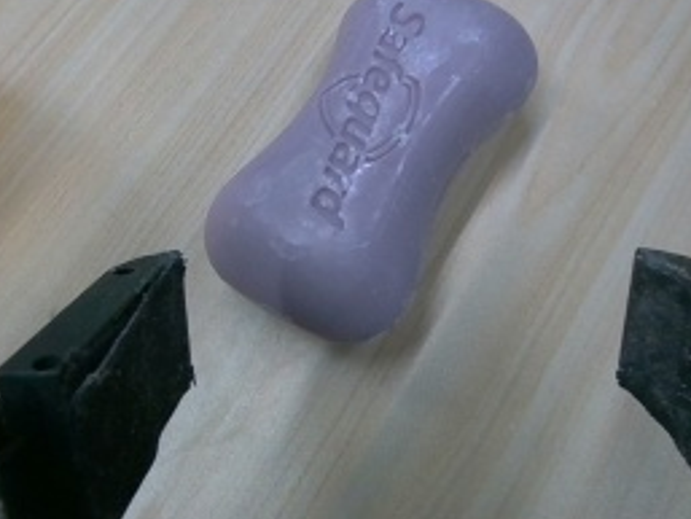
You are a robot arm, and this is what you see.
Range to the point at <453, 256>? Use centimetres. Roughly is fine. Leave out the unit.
14

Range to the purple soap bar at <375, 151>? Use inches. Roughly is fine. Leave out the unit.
5

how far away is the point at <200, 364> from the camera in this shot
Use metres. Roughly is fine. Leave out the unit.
0.14

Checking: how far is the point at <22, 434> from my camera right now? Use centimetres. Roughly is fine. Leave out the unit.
7

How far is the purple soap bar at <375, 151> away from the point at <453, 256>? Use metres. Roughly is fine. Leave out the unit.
0.04

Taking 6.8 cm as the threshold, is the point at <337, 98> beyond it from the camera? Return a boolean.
True

